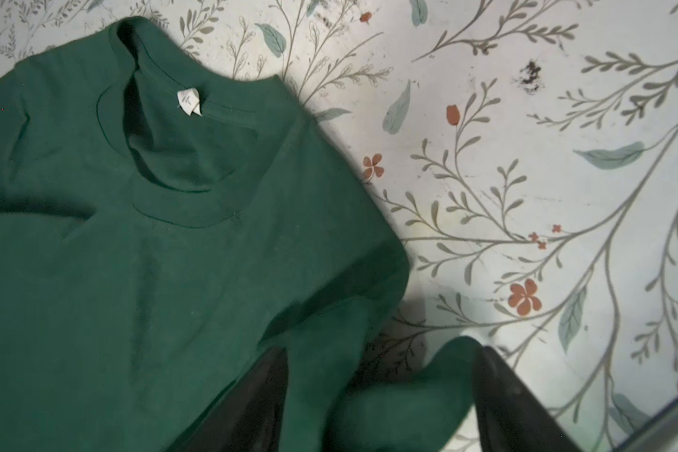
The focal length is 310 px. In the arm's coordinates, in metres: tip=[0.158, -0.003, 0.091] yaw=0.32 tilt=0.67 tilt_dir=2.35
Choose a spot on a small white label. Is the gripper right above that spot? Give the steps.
Small white label: pixel (190, 104)
Spot straight below the gripper: (428, 300)
Offset right in the image ≈ -0.172 m
Offset up in the image ≈ 0.122 m
Image right, in the arm's axes = (cos(yaw), sin(yaw)) = (cos(0.32), sin(0.32)) = (0.949, 0.315)
Image up, in the arm's axes = (-sin(yaw), cos(yaw)) = (-0.315, 0.949)
Move = offset right × image right + offset up × image up = -0.172 × (0.949, 0.315) + 0.122 × (-0.315, 0.949) = (-0.202, 0.062) m
Target = tip + move = (0.158, -0.003) + (-0.202, 0.062) = (-0.044, 0.059) m
Length of the move = √((-0.202)² + 0.062²) = 0.211 m
Lined up (within 0.02 m)? 0.211 ≥ 0.02, so no
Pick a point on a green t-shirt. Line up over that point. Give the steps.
Green t-shirt: pixel (162, 240)
Spot straight below the gripper: (428, 300)
Offset right in the image ≈ -0.194 m
Offset up in the image ≈ 0.029 m
Image right, in the arm's axes = (cos(yaw), sin(yaw)) = (cos(0.32), sin(0.32)) = (0.949, 0.315)
Image up, in the arm's axes = (-sin(yaw), cos(yaw)) = (-0.315, 0.949)
Move = offset right × image right + offset up × image up = -0.194 × (0.949, 0.315) + 0.029 × (-0.315, 0.949) = (-0.193, -0.034) m
Target = tip + move = (0.158, -0.003) + (-0.193, -0.034) = (-0.035, -0.037) m
Length of the move = √((-0.193)² + (-0.034)²) = 0.196 m
Lined up to begin with (within 0.02 m)? 0.196 ≥ 0.02, so no
